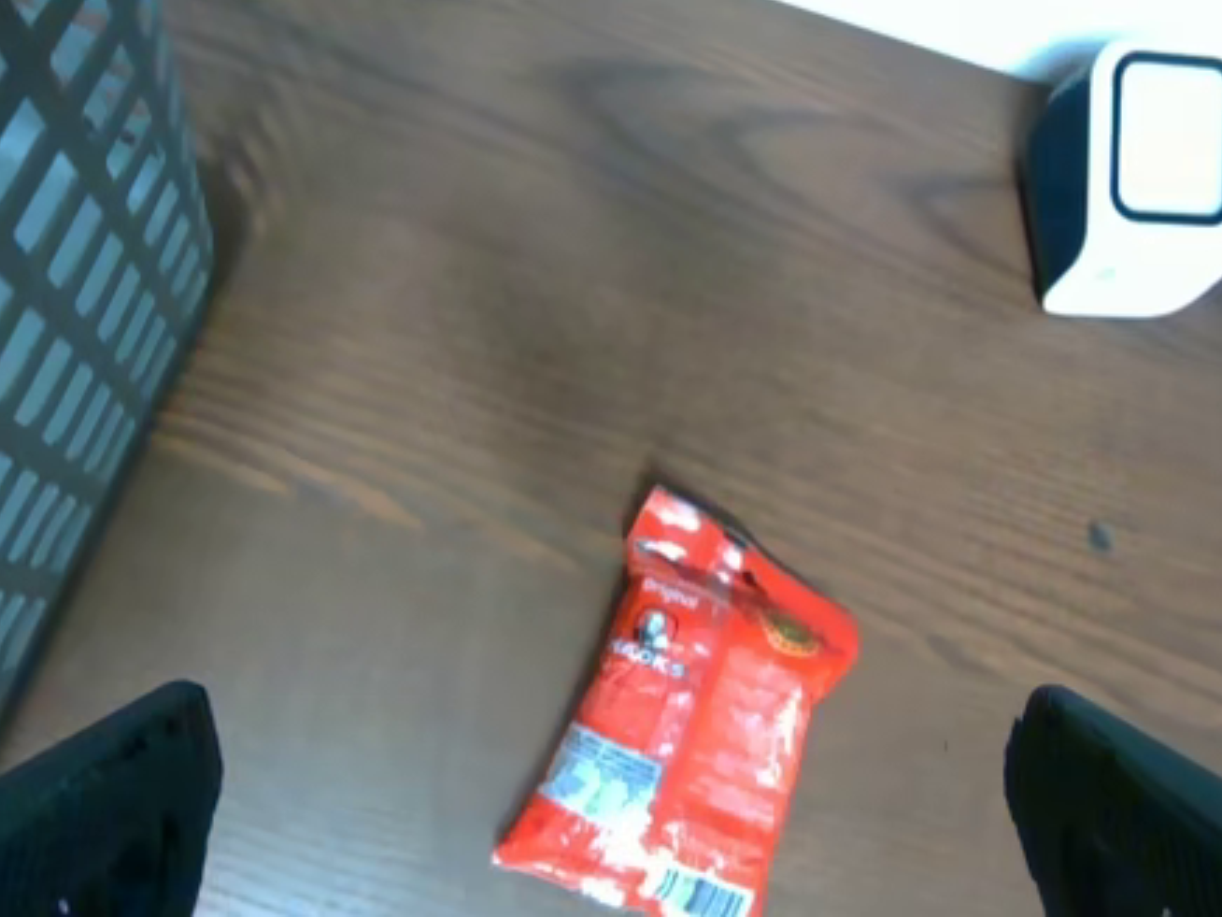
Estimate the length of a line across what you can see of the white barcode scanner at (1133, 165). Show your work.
Real size ~ 13.9 cm
Opposite edges: (1133, 46), (1133, 315)
Apparent size = 315 - 46 = 269 px
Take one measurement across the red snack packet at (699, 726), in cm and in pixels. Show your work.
Real size ~ 9.3 cm
Opposite edges: (591, 681), (798, 768)
Apparent size = sqrt((798 - 591)**2 + (768 - 681)**2) = 225 px
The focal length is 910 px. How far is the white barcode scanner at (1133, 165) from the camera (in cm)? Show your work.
Distance = focal length * real size / apparent size = 910 * 13.9 / 269 = 47.0 cm
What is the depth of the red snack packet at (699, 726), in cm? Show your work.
Distance = focal length * real size / apparent size = 910 * 9.3 / 225 = 37.6 cm
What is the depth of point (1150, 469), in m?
0.48
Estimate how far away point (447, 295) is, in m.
0.45
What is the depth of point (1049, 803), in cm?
8.6
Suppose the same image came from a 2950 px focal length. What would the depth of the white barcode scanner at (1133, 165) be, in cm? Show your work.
Distance = focal length * real size / apparent size = 2950 * 13.9 / 269 = 152.4 cm
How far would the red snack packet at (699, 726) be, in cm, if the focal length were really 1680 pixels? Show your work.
Distance = focal length * real size / apparent size = 1680 * 9.3 / 225 = 69.4 cm
